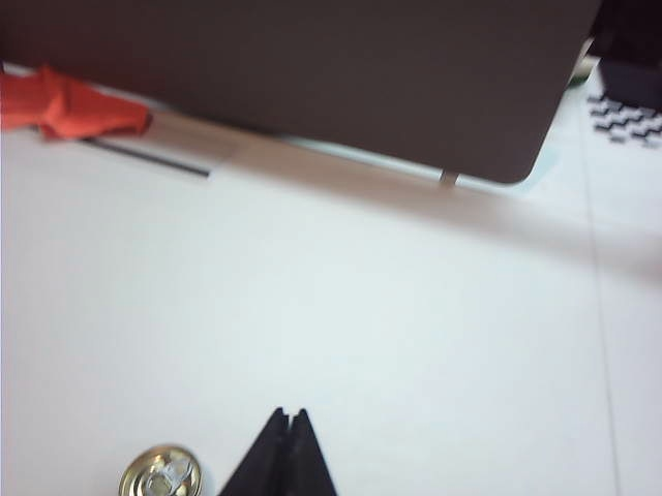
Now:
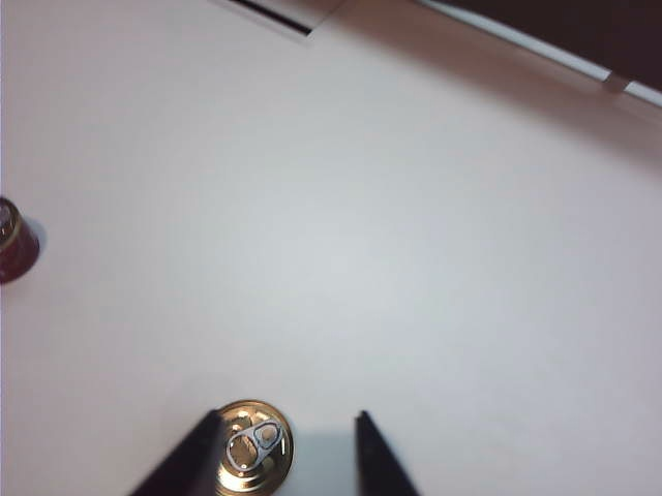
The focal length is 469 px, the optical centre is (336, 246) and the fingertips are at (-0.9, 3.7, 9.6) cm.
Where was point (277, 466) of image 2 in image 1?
[189, 493]
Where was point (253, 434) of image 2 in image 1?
[167, 471]
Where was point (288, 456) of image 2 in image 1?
[196, 485]
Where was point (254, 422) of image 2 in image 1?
[169, 462]
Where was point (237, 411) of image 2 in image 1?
[154, 457]
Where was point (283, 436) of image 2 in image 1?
[193, 469]
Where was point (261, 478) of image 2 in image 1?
out of view
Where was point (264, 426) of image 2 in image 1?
[176, 463]
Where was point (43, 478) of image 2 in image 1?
out of view
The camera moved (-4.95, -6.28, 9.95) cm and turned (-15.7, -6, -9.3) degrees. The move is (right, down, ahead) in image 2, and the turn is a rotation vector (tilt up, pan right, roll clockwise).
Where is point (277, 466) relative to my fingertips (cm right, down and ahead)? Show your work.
Match in image 1: (189, 493)
Lens distortion: small
Without the rotation = (189, 493) rotated by (15.7, 6, 9.3) degrees = (228, 323)
Shift in y = 323 - 466 = -143 px
Pixels from centre = 323 - 246 = 77 px
Depth = (focal length · move down - pixels from centre · move ahead) / shift = (469 · (-6.28) - 77 · 9.95) / (-143) = (-2945.32 - 766.15) / (-143) = -3711.47 / (-143) = 26.0 cm
Right of the camera = (x - centre x) · depth / focal length = (277 - 336) · 26.0 / 469 = -3.3 cm
Down from the camera = (y - centre y) · depth / focal length = (466 - 246) · 26.0 / 469 = 12.2 cm
Offset = (right, down, depth) - fingertips = (-3.3, 12.2, 26.0) - (-0.9, 3.7, 9.6) = (-2.4, 8.5, 16.4) cm
Would closing now pinch that exact spot? no
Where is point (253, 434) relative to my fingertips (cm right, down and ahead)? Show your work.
Match in image 1: (167, 471)
Lens distortion: small
Without the rotation = (167, 471) rotated by (15.7, 6, 9.3) degrees = (211, 302)
Shift in y = 302 - 434 = -132 px
Pixels from centre = 302 - 246 = 56 px
Depth = (focal length · move down - pixels from centre · move ahead) / shift = (469 · (-6.28) - 56 · 9.95) / (-132) = (-2945.32 - 557.2) / (-132) = -3502.52 / (-132) = 26.5 cm
Right of the camera = (x - centre x) · depth / focal length = (253 - 336) · 26.5 / 469 = -4.7 cm
Down from the camera = (y - centre y) · depth / focal length = (434 - 246) · 26.5 / 469 = 10.6 cm
Offset = (right, down, depth) - fingertips = (-4.7, 10.6, 26.5) - (-0.9, 3.7, 9.6) = (-3.8, 6.9, 16.9) cm
Would closing now pinch that exact spot? no
